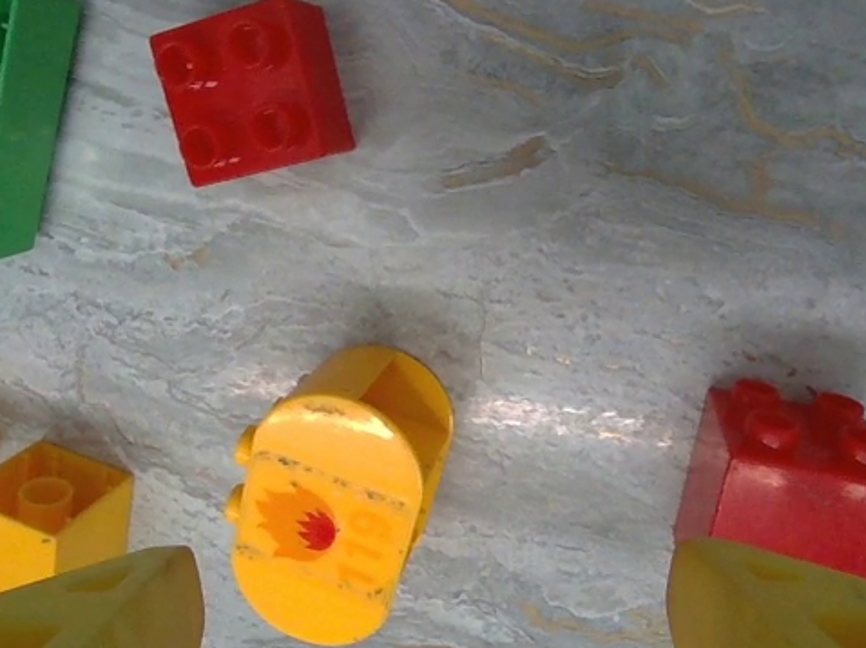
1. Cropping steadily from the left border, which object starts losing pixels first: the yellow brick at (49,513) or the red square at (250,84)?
the yellow brick
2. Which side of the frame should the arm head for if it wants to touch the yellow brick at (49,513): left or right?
left
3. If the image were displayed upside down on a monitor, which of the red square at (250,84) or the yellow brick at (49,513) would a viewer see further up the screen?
the yellow brick
